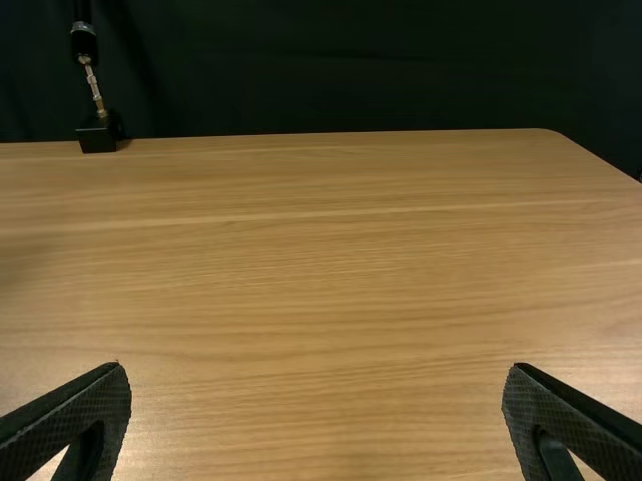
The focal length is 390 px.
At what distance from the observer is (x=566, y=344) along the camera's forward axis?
0.926ft

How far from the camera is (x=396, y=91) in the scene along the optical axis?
0.64 meters

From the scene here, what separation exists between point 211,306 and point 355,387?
13.0 centimetres

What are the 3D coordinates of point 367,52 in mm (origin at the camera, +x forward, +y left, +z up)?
(609, -83, 299)

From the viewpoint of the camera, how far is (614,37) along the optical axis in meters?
0.61

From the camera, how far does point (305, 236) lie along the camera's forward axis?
15.21 inches

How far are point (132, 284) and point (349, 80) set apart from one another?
1.557 feet

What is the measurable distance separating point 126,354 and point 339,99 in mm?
521

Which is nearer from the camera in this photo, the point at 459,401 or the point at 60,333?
the point at 459,401

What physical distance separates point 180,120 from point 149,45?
0.390ft

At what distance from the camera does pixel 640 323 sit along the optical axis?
299 millimetres

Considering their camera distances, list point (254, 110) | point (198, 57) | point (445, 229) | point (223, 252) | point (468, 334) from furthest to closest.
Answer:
point (254, 110) → point (198, 57) → point (445, 229) → point (223, 252) → point (468, 334)

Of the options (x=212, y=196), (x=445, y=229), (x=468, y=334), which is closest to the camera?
(x=468, y=334)

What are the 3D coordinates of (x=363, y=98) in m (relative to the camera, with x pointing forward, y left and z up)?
(0.649, -0.082, 0.240)

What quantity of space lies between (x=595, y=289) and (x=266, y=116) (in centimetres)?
52.6

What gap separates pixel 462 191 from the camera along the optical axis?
0.46m

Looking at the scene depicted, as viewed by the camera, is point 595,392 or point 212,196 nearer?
point 595,392

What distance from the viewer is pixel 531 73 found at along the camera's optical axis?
0.64 meters

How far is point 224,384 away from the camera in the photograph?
0.25m

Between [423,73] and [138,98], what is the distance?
0.47 meters

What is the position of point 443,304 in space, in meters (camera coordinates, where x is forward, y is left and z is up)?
(0.314, -0.104, -0.050)

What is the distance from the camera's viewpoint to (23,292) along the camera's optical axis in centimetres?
32.1

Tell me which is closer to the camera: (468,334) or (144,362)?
(144,362)
